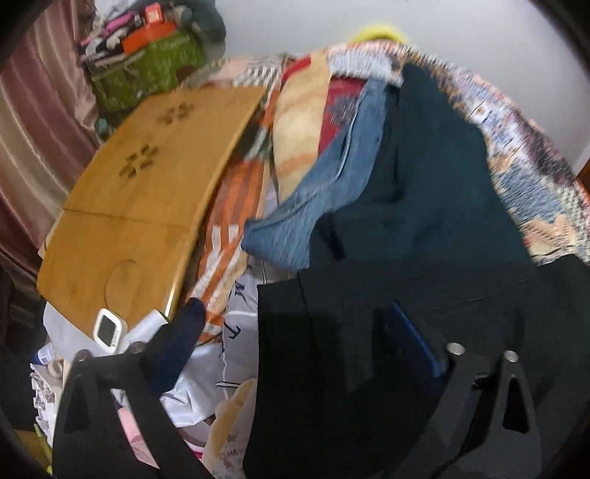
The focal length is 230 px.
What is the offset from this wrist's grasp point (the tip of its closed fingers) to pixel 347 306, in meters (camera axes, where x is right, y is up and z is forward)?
(0.028, -0.002, -0.015)

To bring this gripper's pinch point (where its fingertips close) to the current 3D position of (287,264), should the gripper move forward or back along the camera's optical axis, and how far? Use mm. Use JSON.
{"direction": "forward", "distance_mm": 35}

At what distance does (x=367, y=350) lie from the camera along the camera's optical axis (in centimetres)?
9.8

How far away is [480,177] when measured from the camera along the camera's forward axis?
0.654ft

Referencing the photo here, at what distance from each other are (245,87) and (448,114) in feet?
1.22

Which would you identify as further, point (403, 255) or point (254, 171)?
point (254, 171)

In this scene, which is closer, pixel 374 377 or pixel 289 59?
pixel 374 377

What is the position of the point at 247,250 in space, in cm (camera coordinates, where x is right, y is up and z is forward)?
(-3.7, -1.0, 17.2)

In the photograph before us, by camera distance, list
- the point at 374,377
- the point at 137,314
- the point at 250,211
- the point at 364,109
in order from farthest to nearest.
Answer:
1. the point at 250,211
2. the point at 364,109
3. the point at 137,314
4. the point at 374,377

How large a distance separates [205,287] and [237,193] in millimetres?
126

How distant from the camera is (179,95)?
1.252ft

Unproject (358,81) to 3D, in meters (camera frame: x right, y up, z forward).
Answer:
(0.094, 0.234, 0.272)

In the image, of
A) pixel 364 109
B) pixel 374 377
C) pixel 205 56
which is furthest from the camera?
pixel 205 56

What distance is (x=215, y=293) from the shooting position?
232 millimetres

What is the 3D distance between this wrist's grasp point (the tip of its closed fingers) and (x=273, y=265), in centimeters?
4.4

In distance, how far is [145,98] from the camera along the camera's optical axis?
783mm

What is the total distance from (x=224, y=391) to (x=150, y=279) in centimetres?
13.8

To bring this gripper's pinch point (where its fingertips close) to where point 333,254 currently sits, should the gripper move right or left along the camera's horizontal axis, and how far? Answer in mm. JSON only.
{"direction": "right", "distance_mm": 26}

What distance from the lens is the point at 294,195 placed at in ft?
0.62

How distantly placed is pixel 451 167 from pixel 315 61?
348mm

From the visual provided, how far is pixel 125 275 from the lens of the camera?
0.20 m

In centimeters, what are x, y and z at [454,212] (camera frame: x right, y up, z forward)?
(14.9, 2.4, 17.3)

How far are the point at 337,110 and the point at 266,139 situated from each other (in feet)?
0.66

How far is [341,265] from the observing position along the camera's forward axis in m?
0.14

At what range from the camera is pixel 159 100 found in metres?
0.38

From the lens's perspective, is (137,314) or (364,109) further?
(364,109)

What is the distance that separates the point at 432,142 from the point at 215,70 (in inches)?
24.82
